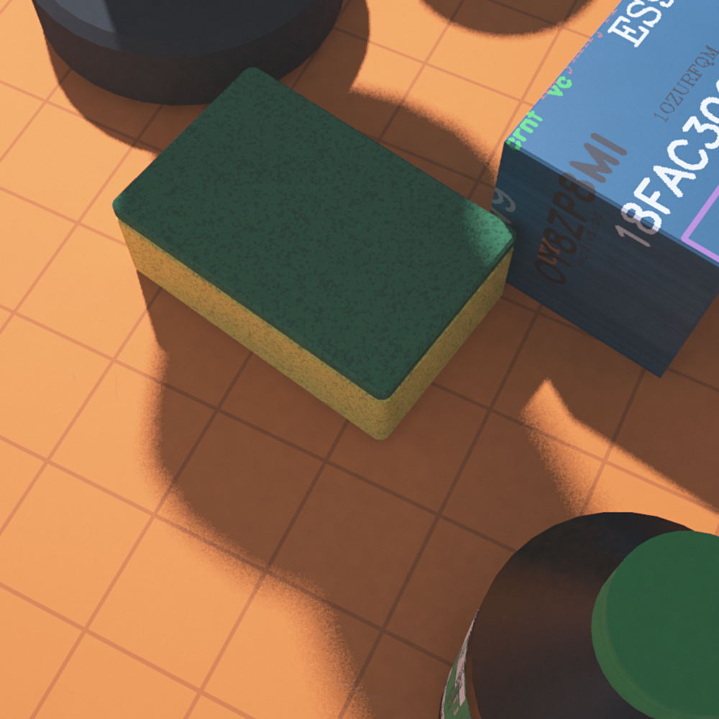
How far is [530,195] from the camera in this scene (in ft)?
1.085

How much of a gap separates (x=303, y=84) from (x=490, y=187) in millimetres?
84

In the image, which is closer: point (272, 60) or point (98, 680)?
point (98, 680)

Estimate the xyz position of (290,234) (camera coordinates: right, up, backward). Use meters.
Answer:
(-0.022, 0.039, -0.343)

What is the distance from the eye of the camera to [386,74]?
42.0 centimetres

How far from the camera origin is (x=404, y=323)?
33.0cm

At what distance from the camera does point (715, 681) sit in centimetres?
17.5

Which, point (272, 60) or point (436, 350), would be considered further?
point (272, 60)

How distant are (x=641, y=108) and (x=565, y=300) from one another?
71mm

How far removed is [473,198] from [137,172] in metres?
0.123

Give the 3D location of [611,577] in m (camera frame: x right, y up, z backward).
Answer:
(0.043, -0.037, -0.185)

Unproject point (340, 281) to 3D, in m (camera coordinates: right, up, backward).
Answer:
(-0.006, 0.024, -0.336)

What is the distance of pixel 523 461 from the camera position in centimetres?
35.4

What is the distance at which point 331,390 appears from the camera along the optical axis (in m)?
0.346

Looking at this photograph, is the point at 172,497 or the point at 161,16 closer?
the point at 172,497

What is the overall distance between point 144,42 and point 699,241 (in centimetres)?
20.3

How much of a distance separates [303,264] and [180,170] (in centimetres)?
5.4

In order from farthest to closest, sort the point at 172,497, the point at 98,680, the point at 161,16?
the point at 161,16 > the point at 172,497 > the point at 98,680

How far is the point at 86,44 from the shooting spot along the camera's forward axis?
39.1 centimetres

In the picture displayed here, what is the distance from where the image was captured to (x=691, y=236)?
30.4cm

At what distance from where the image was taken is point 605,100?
323 millimetres

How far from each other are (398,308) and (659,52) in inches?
4.34

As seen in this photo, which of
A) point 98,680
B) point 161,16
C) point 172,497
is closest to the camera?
point 98,680
